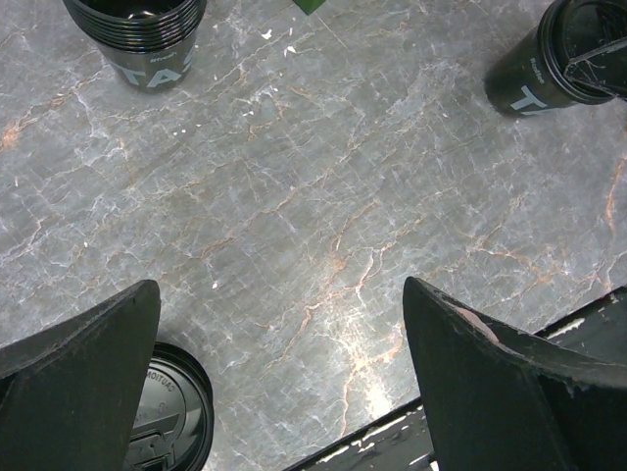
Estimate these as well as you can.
Measured from the camera, pixel <40, 413> is seven centimetres away.
Measured from the camera, pixel <36, 380> is seven centimetres away.
Measured from the camera, pixel <511, 295> is forty-one centimetres away.
Measured from the camera, pixel <492, 441> is nine centimetres away.
Measured from the camera, pixel <454, 229> is forty centimetres away.
Measured from the camera, pixel <505, 167> is forty-three centimetres away.
The actual distance between pixel <454, 229> and pixel <222, 149> is close to twenty-two centimetres.
In camera coordinates, pixel <222, 149> has a depth of thirty-six centimetres.
